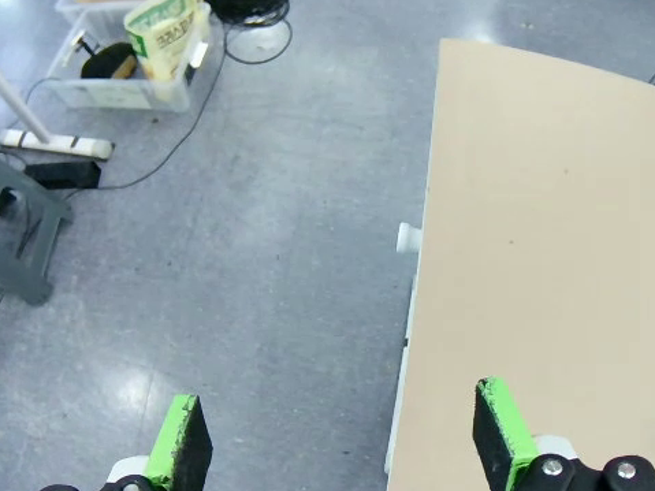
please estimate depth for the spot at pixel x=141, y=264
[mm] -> 1415 mm
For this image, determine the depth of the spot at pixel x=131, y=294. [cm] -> 138.4 cm
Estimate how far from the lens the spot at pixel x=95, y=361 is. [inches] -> 52.1 in
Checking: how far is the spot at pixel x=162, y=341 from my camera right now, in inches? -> 52.3 in
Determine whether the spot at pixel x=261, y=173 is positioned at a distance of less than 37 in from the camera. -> no
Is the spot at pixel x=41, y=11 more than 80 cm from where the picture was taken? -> yes
